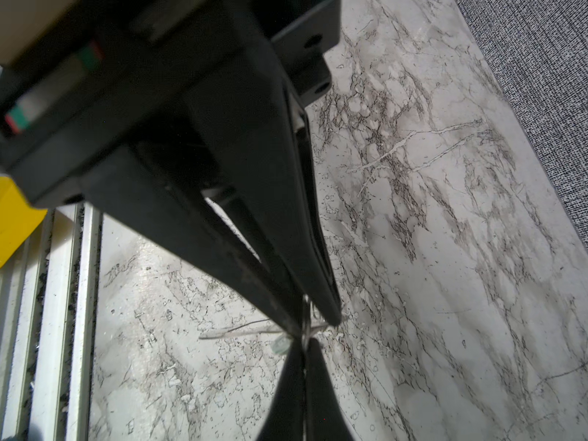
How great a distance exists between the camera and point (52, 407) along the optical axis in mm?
250

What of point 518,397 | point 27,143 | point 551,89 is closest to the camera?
point 27,143

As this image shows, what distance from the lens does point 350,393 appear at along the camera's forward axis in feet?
0.926

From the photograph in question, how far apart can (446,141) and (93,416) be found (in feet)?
1.879

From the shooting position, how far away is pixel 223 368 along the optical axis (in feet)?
0.903

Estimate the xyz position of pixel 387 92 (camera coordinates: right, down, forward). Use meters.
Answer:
(0.171, -0.218, 0.431)

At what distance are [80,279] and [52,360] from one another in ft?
0.241

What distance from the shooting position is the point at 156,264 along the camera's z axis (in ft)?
0.977

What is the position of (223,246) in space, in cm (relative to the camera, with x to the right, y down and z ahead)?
(-2.0, 0.7, 7.1)

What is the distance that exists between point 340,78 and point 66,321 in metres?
0.487

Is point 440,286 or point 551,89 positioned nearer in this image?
point 440,286

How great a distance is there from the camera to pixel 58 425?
248mm

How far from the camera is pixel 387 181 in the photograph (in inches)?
14.70

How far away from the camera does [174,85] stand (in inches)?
2.08

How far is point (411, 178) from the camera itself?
38.1 centimetres

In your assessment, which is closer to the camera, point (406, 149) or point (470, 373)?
point (470, 373)

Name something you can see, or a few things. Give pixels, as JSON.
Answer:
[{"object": "keyring", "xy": [239, 331]}]

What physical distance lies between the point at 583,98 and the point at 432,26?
304 mm
